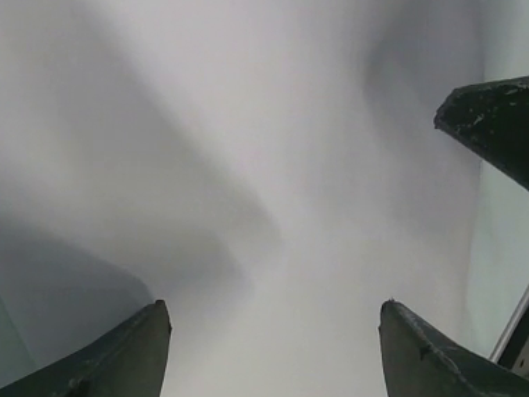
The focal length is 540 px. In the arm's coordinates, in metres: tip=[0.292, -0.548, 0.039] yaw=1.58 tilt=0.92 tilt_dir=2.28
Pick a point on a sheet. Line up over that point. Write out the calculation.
Sheet: at (245, 157)
Going straight down, the gripper lands at: (224, 289)
Gap right in the picture ≈ 0.008 m
Gap up in the picture ≈ 0.039 m
Picture right, in the arm's axes = (cos(yaw), sin(yaw)) = (cos(1.58), sin(1.58)) = (-0.009, 1.000)
Picture up, in the arm's axes = (-sin(yaw), cos(yaw)) = (-1.000, -0.009)
Move = gap right * picture right + gap up * picture up = 0.008 * (-0.009, 1.000) + 0.039 * (-1.000, -0.009) = (-0.039, 0.008) m
Target = tip + move = (0.292, -0.548) + (-0.039, 0.008) = (0.253, -0.540) m
Length of the move = sqrt((-0.039)^2 + 0.008^2) = 0.040 m
Lined up to begin with (within 0.02 m)? 0.040 >= 0.02, so no
